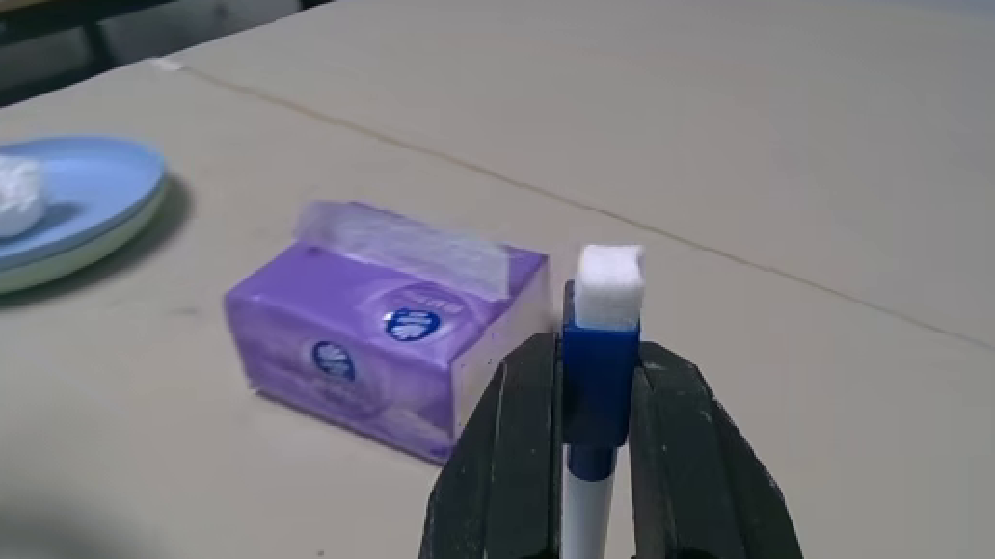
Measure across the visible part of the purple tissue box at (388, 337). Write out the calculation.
Physical span ≈ 8.0 cm
Endpoints: (386, 442), (390, 269)
Span in pixels = √((390 - 386)² + (442 - 269)²) = 173 px
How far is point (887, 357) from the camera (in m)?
0.396
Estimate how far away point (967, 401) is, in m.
0.368
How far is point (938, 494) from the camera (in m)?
0.324
